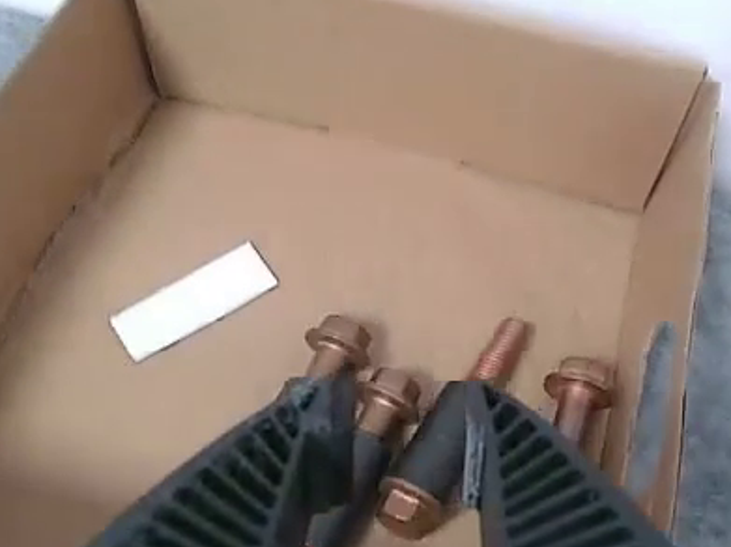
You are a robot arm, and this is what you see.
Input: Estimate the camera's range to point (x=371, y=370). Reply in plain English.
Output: Point (x=371, y=370) sits about 0.258 m away.
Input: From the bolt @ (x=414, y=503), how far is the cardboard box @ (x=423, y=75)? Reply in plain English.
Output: Roughly 0.133 m.
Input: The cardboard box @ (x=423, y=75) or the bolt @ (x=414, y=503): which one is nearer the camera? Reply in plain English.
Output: The bolt is nearer the lens.
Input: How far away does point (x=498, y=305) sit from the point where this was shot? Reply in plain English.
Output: 0.273 m from the camera.
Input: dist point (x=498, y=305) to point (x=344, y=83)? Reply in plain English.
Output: 0.091 m or so.
